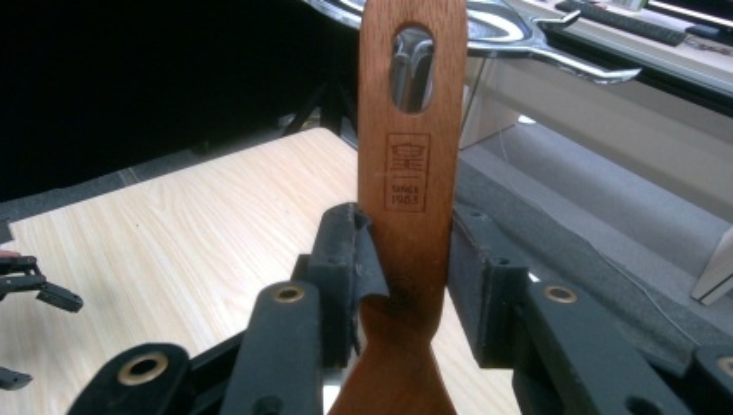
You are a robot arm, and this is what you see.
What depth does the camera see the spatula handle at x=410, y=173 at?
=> 9.6 cm.
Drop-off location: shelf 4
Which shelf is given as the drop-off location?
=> Shelf 4
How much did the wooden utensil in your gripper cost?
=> I can't tell its price from the photo.
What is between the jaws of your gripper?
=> A brown wooden utensil
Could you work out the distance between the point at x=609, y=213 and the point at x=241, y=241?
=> 197.9 cm.
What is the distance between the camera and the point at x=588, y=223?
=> 183.7 cm.
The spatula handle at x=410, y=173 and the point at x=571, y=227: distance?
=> 196.8 cm.
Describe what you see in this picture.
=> A black gripper holds a brown wooden utensil with a slot in its handle and an engraved logo, above a light wood-grain tabletop, with a shiny metal object and a white desk behind it.
